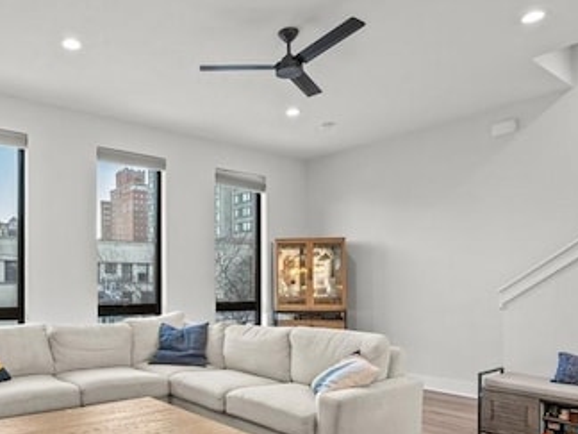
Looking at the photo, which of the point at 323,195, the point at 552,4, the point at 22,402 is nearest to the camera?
the point at 22,402

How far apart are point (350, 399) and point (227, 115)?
10.9 ft

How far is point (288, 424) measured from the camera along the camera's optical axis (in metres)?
3.01

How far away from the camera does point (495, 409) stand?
3.97 metres

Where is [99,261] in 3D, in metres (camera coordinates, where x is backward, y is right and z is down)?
(-4.90, -1.97, 0.46)

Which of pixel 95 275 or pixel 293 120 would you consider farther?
pixel 293 120

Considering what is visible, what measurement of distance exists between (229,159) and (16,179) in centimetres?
265

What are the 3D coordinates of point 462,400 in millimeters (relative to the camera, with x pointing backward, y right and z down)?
(-5342, 1703, 1885)

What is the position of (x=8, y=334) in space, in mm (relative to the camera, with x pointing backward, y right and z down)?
(-3582, -2246, 932)

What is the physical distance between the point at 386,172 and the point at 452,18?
2.87m

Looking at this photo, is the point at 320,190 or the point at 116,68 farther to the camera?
the point at 320,190

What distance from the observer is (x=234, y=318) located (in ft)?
21.1

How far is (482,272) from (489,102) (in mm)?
1655

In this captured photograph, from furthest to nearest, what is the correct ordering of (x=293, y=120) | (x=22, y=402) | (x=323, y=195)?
(x=323, y=195)
(x=293, y=120)
(x=22, y=402)

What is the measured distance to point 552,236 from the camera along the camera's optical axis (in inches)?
204

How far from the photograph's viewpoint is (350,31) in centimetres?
308

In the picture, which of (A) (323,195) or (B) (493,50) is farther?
(A) (323,195)

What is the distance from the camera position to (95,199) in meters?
4.84

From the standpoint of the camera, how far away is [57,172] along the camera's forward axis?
4.60 m

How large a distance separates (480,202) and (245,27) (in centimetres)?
329

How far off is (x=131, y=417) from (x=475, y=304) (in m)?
4.00

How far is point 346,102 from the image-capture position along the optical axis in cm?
521

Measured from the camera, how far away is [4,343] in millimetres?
3515
